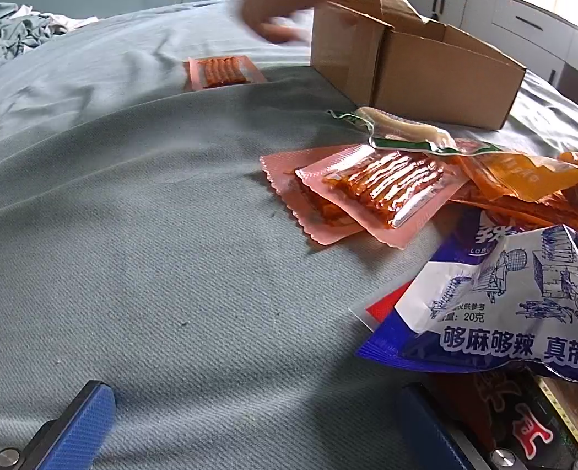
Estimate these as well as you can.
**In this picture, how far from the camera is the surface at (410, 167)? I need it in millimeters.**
188 millimeters.

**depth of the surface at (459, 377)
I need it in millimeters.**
106 millimeters.

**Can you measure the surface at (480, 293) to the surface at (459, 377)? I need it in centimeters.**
3.2 centimeters.

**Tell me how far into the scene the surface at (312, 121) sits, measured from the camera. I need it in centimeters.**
24.1 centimeters.

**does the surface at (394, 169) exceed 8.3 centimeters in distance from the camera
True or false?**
True.

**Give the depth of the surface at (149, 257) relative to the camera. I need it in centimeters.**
13.9 centimeters.

